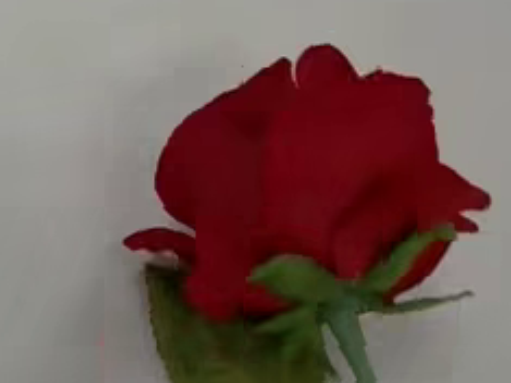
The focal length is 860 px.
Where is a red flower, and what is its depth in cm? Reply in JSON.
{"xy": [333, 166], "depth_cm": 21.3}
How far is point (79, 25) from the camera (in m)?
0.31
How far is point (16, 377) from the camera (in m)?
0.23
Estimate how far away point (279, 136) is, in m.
0.21
